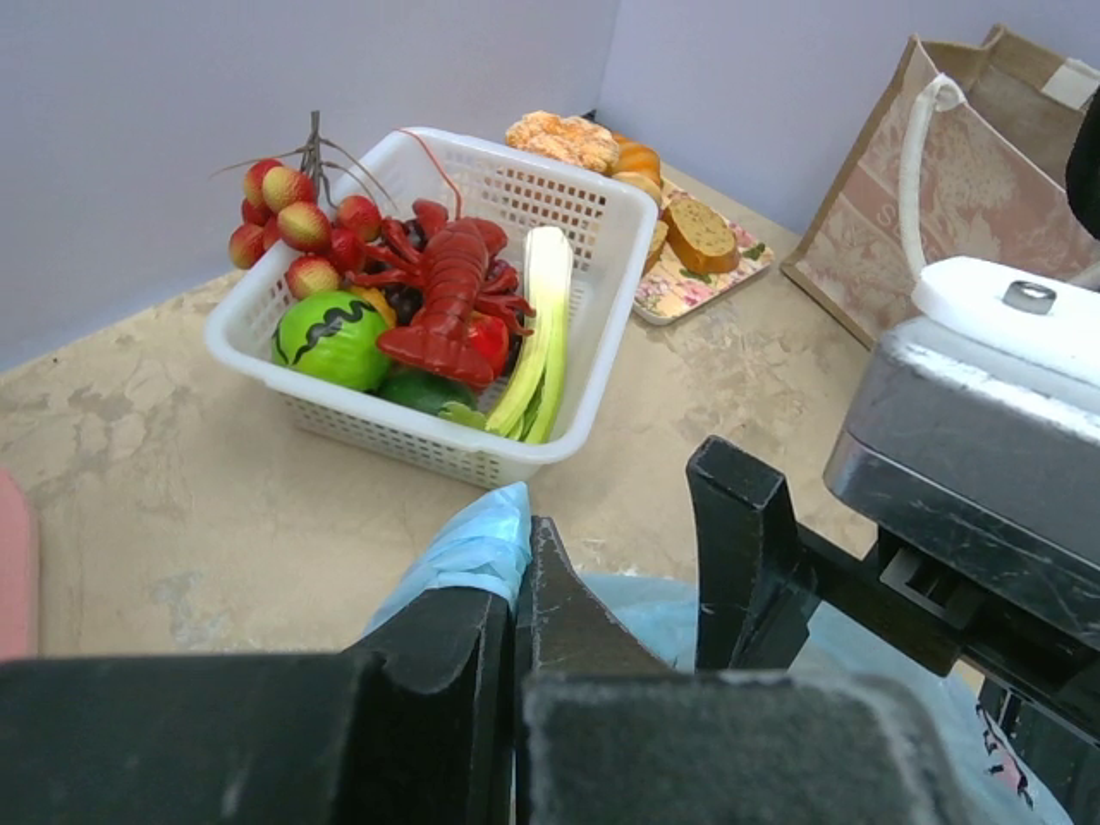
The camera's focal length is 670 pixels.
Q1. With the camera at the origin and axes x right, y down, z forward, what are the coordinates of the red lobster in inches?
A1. [-3.1, -4.7, 19.7]

